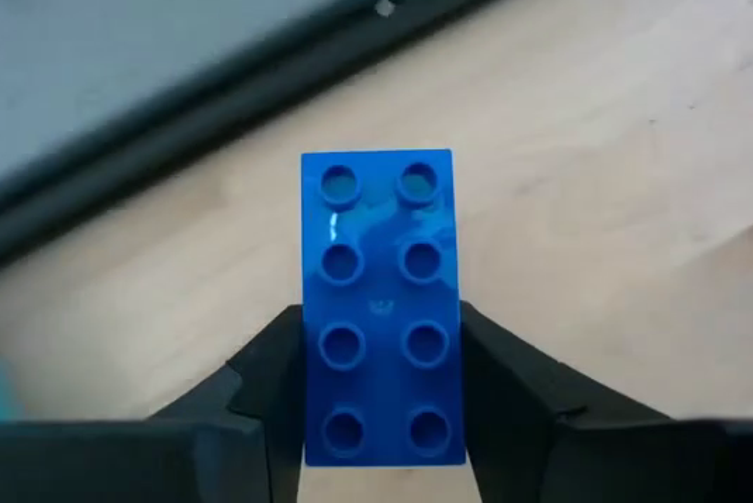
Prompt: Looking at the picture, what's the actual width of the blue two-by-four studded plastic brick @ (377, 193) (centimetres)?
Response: ~3 centimetres.

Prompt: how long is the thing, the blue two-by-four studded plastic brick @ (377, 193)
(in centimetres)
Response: ~6 centimetres.

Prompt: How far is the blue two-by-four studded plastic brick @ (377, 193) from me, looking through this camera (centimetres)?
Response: ~9 centimetres.

